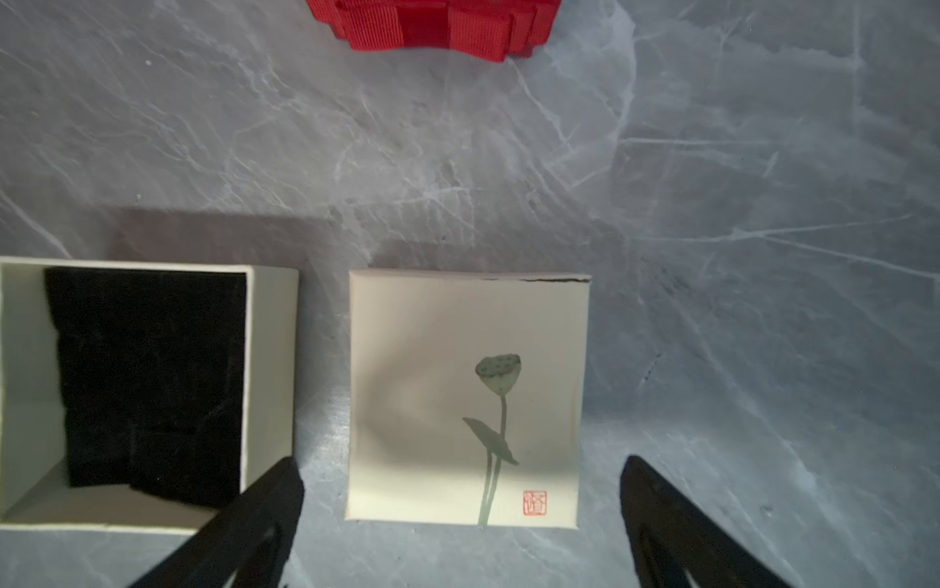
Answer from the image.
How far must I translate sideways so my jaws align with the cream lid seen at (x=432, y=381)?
Estimate: 11 mm to the left.
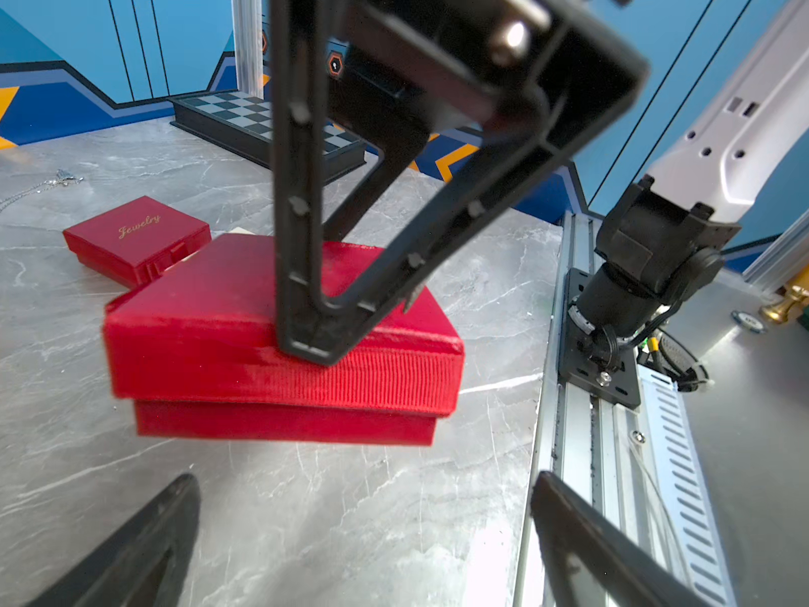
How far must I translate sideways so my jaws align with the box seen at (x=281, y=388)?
Estimate: 21 mm to the left.
